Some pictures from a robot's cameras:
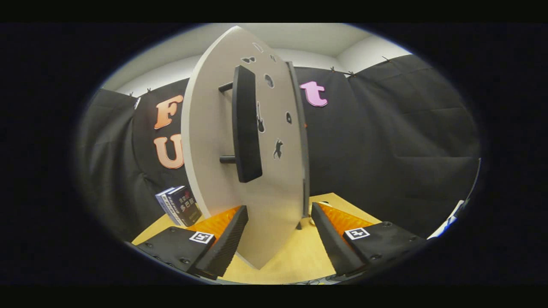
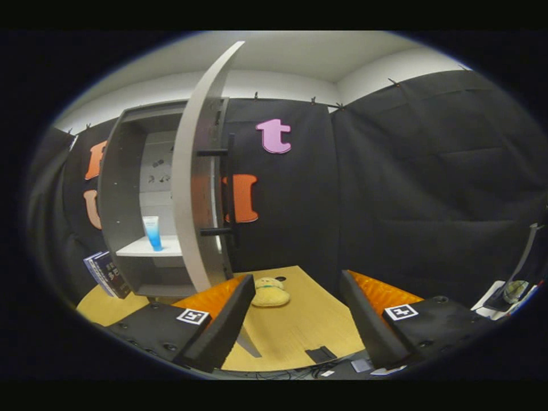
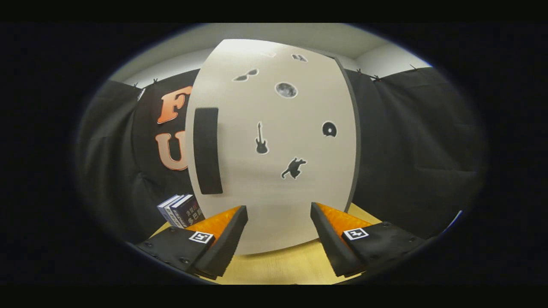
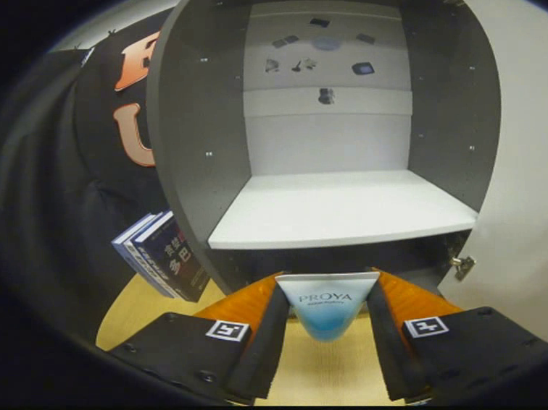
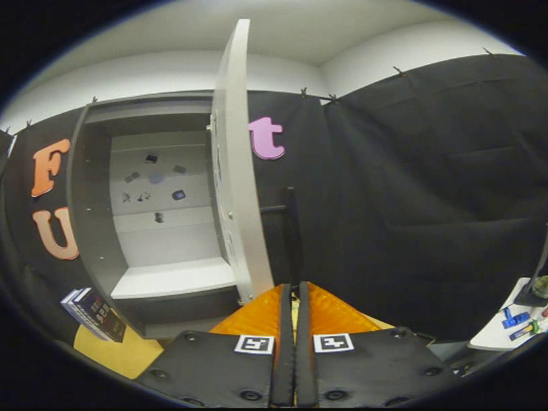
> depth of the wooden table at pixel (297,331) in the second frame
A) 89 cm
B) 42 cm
B
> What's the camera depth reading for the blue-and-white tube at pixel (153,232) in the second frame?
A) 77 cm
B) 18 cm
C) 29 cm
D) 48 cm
D
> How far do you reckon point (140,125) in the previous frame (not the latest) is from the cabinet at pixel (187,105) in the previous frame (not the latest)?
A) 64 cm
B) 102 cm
A
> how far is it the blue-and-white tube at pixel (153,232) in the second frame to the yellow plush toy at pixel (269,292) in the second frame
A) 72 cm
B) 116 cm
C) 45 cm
C
